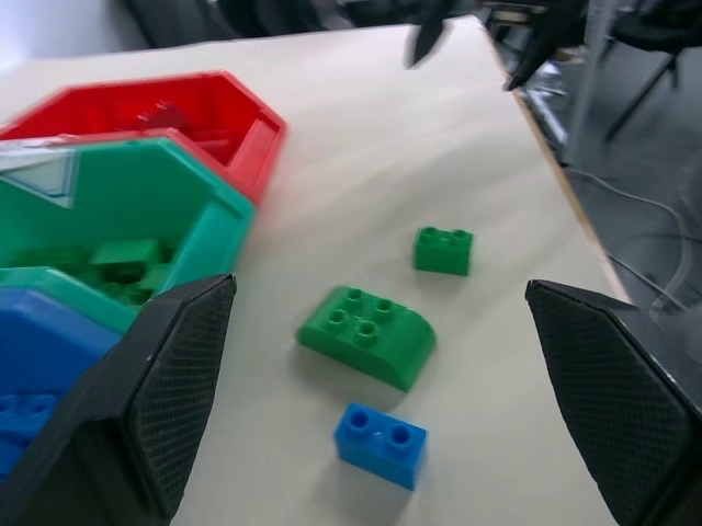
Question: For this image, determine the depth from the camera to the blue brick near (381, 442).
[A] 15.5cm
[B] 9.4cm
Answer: A

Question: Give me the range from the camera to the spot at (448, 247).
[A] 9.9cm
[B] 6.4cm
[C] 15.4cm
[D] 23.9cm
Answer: D

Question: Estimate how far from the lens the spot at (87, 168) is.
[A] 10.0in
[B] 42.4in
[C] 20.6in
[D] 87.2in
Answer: A

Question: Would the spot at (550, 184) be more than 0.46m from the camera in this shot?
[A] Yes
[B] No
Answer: B

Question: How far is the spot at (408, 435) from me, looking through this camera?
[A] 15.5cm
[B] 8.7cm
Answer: A

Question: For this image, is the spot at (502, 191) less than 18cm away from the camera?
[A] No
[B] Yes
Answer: A

